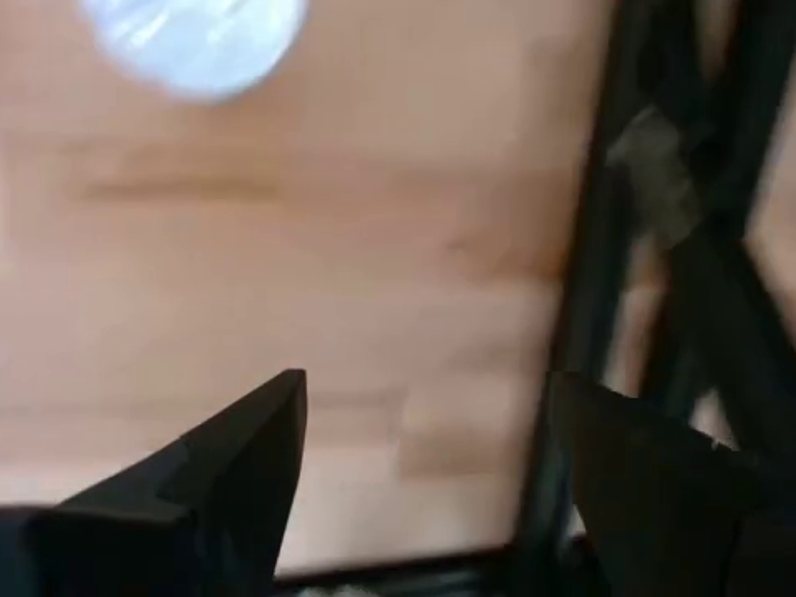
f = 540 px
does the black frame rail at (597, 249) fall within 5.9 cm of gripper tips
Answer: No
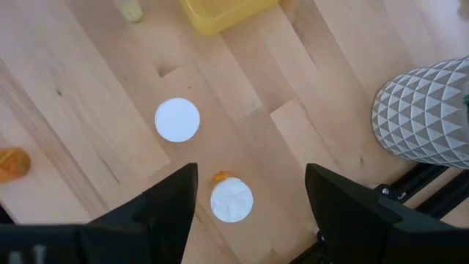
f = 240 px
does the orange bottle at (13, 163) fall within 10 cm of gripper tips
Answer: No
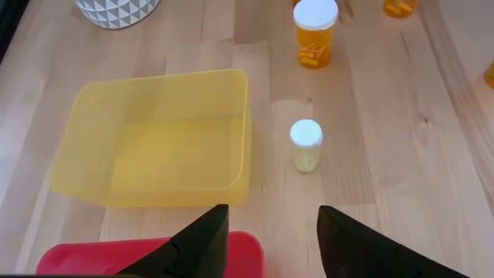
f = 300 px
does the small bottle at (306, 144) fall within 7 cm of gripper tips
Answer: No
